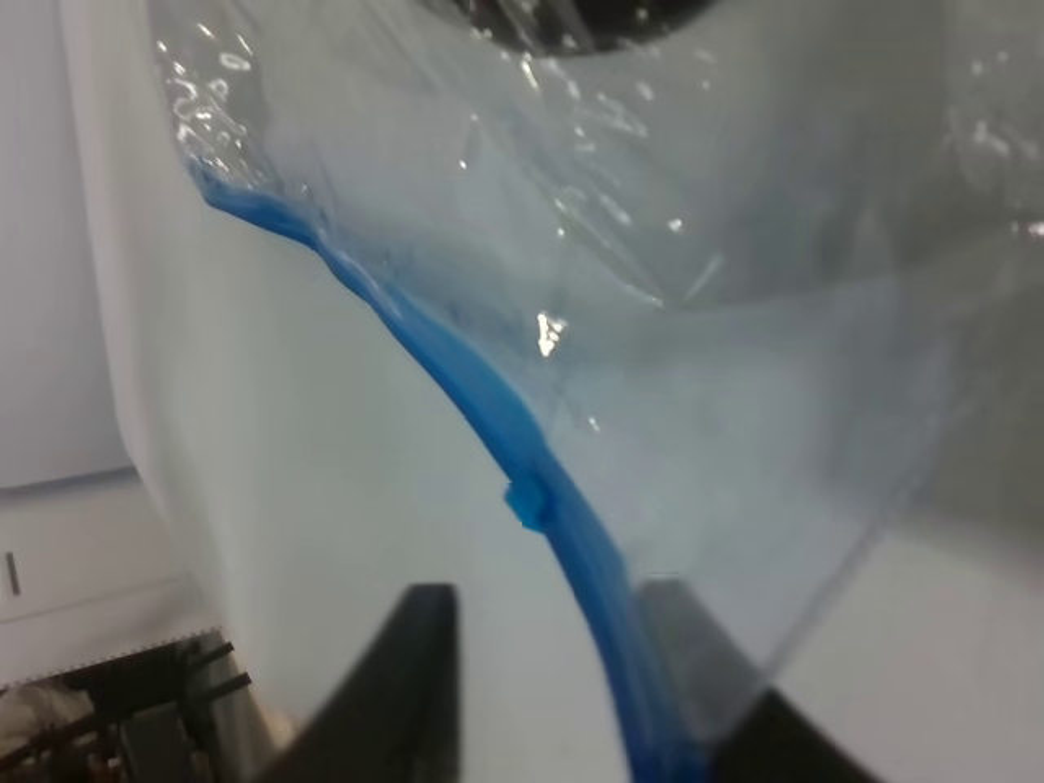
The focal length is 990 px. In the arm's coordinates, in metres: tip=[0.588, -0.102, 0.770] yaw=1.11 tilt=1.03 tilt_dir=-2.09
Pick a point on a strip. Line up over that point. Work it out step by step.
Strip: pixel (473, 423)
Spot straight below the gripper: (811, 546)
Gap right in the picture ≈ -0.098 m
Gap up in the picture ≈ -0.015 m (measured in the arm's xy plane; from this camera angle, the point appears above the landing spot)
Picture right, in the arm's axes = (cos(yaw), sin(yaw)) = (cos(1.11), sin(1.11)) = (0.445, 0.896)
Picture up, in the arm's axes = (-sin(yaw), cos(yaw)) = (-0.896, 0.445)
Move = gap right × picture right + gap up × picture up = -0.098 × (0.445, 0.896) + (-0.015) × (-0.896, 0.445) = (-0.030, -0.094) m
Goal = tip + move = (0.588, -0.102) + (-0.030, -0.094) = (0.558, -0.196) m
Length of the move = √((-0.030)² + (-0.094)²) = 0.099 m
Already lined up (within 0.02 m)? 0.099 ≥ 0.02, so no
